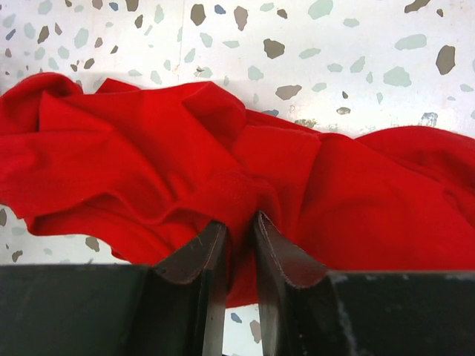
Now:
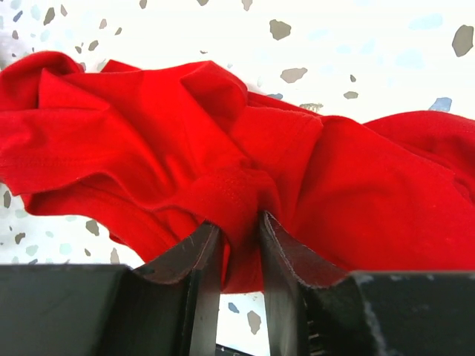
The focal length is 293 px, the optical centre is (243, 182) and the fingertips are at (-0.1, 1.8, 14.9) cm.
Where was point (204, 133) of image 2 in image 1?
[206, 151]
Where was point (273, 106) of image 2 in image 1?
[272, 125]
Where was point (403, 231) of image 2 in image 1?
[397, 242]
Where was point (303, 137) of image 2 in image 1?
[303, 154]
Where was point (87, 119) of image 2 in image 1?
[90, 141]
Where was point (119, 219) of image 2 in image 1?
[120, 236]
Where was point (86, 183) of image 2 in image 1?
[90, 203]
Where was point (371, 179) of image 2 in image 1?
[366, 192]
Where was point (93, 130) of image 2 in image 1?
[97, 151]
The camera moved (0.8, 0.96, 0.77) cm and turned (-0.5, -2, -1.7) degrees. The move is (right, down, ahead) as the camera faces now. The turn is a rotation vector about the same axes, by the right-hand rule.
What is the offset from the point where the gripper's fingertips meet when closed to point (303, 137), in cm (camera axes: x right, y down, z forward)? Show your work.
In image 1: (303, 154)
Lens distortion: small
With the camera's turn undone = (303, 154) rotated by (0.5, 2, 1.7) degrees = (315, 153)
Disparity in y = 153 − 137 = 16 px
Pixels from centre = 153 − 182 = -29 px
Depth = (focal length × move down − pixels from centre × move ahead) ÷ disparity = (293 × 0.96 − (-29) × 0.77) ÷ 16 = (281.28 − (-22.33)) ÷ 16 = 303.61 ÷ 16 = 19.0 cm
Right of the camera = (x − centre x) × depth ÷ focal length = (303 − 243) × 19.0 ÷ 293 = 3.9 cm
Down from the camera = (y − centre y) × depth ÷ focal length = (137 − 182) × 19.0 ÷ 293 = -2.9 cm
Offset = (right, down, depth) − fingertips = (3.9, -2.9, 19.0) − (-0.1, 1.8, 14.9) = (4.0, -4.7, 4.1) cm
Between the fingers? no
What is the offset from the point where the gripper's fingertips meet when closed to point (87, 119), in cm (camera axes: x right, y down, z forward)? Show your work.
In image 1: (90, 141)
Lens distortion: small
With the camera's turn undone = (90, 141) rotated by (0.5, 2, 1.7) degrees = (104, 135)
Disparity in x = 104 − 87 = 17 px
Pixels from centre = 104 − 243 = -139 px
Depth = (focal length × move right − pixels from centre × move ahead) ÷ disparity = (293 × 0.8 − (-139) × 0.77) ÷ 17 = (234.4 − (-107.03)) ÷ 17 = 341.43 ÷ 17 = 20.1 cm
Right of the camera = (x − centre x) × depth ÷ focal length = (87 − 243) × 20.1 ÷ 293 = -10.7 cm
Down from the camera = (y − centre y) × depth ÷ focal length = (119 − 182) × 20.1 ÷ 293 = -4.3 cm
Offset = (right, down, depth) − fingertips = (-10.7, -4.3, 20.1) − (-0.1, 1.8, 14.9) = (-10.6, -6.1, 5.2) cm
Between the fingers? no
